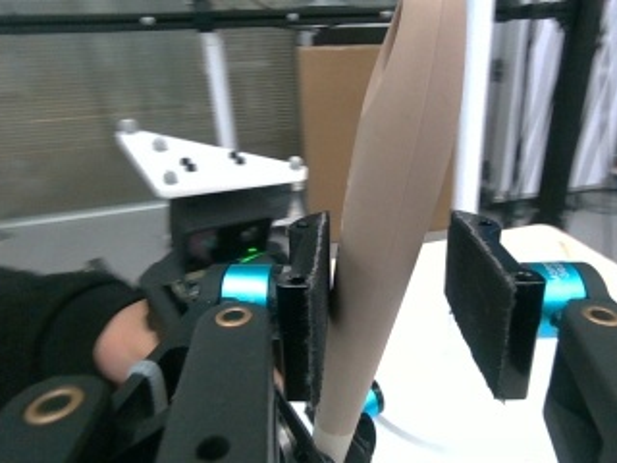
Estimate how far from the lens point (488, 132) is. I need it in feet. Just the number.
6.8
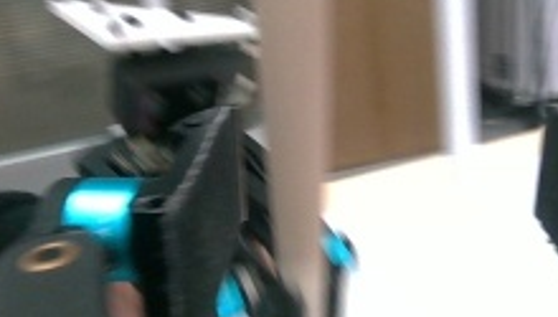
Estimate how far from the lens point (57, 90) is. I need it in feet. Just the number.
8.1
